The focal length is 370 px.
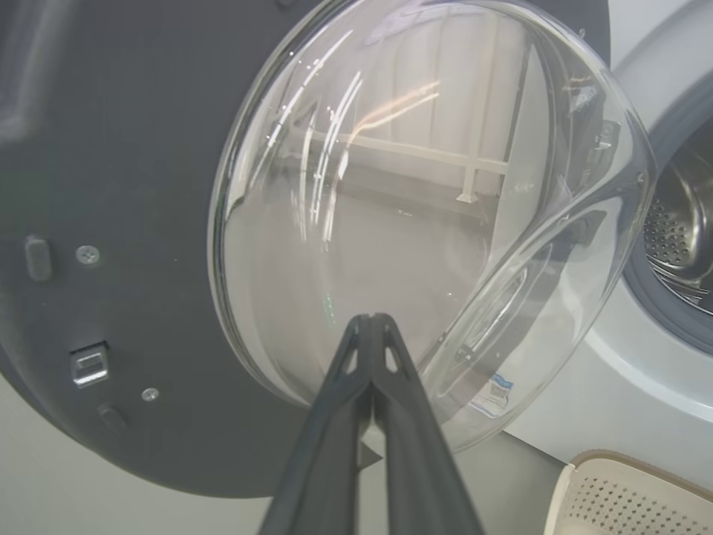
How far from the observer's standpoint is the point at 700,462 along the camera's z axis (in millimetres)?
428

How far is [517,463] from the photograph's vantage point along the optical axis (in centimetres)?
57.0

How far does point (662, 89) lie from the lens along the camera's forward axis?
0.304 meters

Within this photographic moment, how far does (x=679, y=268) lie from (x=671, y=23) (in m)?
0.249

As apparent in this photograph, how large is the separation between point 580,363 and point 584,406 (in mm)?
74

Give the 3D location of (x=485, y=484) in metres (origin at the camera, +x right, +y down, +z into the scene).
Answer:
(0.191, 0.324, 0.542)

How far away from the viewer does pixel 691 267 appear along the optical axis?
376 mm

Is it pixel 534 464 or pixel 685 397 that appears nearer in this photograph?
pixel 685 397

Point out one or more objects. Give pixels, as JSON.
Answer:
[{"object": "door", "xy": [54, 223]}]

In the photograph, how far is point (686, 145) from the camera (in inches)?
12.41

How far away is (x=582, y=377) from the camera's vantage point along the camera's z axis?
0.487m

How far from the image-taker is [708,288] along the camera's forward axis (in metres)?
0.371

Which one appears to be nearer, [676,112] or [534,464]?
[676,112]

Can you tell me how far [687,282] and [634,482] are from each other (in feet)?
0.900

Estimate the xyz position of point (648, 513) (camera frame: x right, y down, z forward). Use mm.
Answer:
(379, 323, 450)

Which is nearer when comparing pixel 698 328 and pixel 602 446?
pixel 698 328

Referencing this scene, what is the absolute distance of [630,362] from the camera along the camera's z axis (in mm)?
436

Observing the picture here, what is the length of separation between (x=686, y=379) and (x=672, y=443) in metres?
0.103
